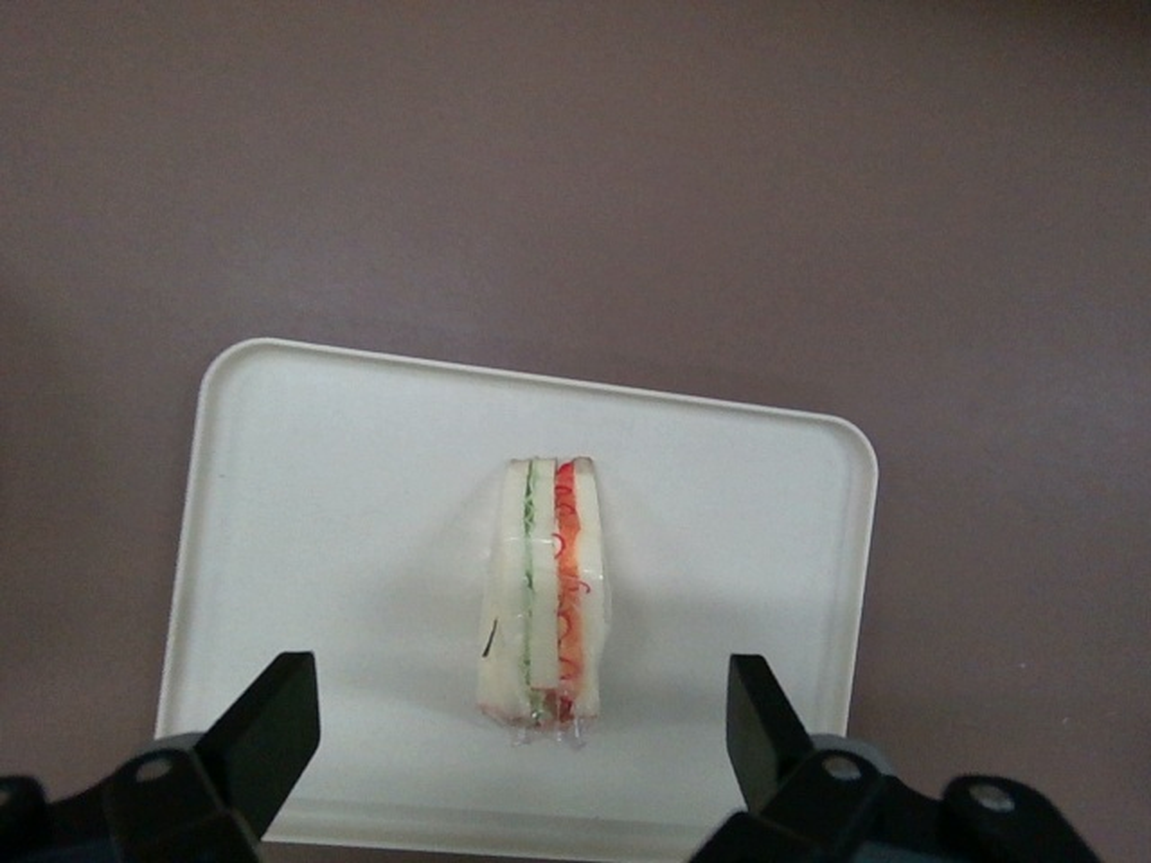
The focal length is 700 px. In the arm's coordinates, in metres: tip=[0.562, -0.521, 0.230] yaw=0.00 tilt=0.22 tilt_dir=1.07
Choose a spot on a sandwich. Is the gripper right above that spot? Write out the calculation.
Sandwich: at (545, 597)
Spot straight below the gripper: (514, 555)
Error right in the image ≈ 0.014 m
Error up in the image ≈ -0.019 m
Image right, in the arm's axes = (cos(yaw), sin(yaw)) = (cos(0.00), sin(0.00)) = (1.000, 0.000)
Image up, in the arm's axes = (-sin(yaw), cos(yaw)) = (0.000, 1.000)
Move = error right × image right + error up × image up = 0.014 × (1.000, 0.000) + (-0.019) × (0.000, 1.000) = (0.014, -0.019) m
Goal = tip + move = (0.562, -0.521) + (0.014, -0.019) = (0.576, -0.540) m
Length of the move = √(0.014² + (-0.019)²) = 0.024 m
Lined up (within 0.02 m)? 0.024 ≥ 0.02, so no
